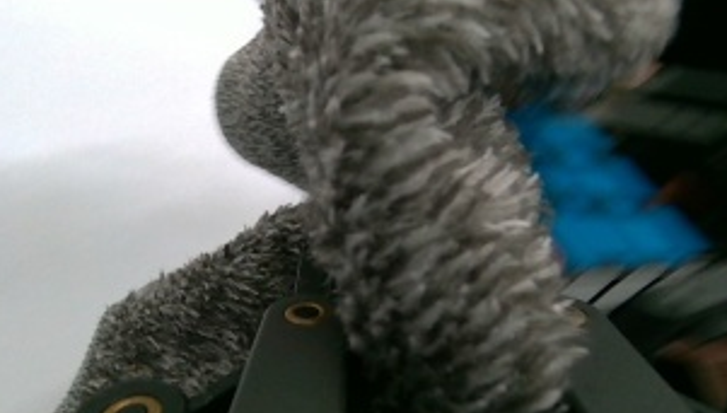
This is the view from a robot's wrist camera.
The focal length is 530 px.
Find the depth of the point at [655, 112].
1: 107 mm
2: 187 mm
2
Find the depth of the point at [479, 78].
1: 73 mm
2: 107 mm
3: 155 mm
1
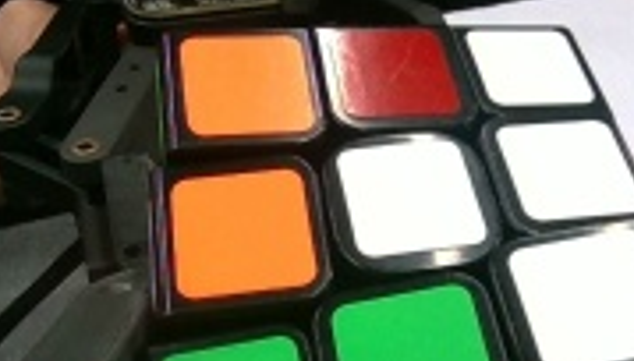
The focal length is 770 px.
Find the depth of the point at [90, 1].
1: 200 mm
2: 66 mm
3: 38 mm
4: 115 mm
1
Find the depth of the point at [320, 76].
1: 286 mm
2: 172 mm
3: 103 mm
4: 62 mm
3
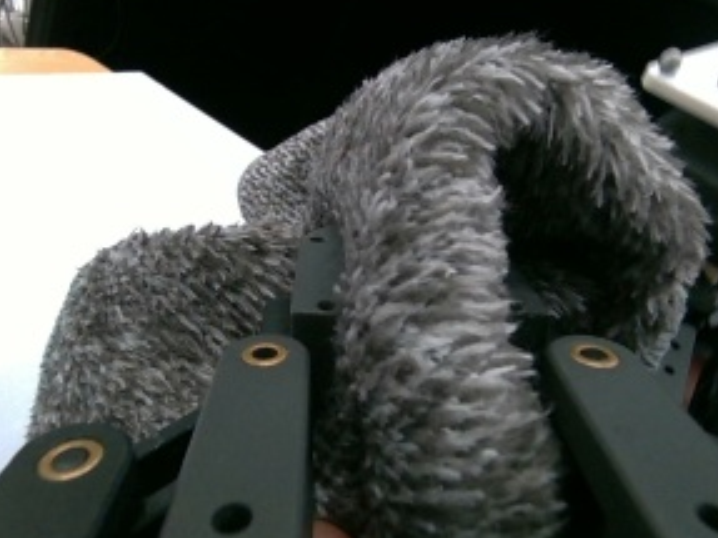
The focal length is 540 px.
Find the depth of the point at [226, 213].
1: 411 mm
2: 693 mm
1
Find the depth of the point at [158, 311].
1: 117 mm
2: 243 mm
1
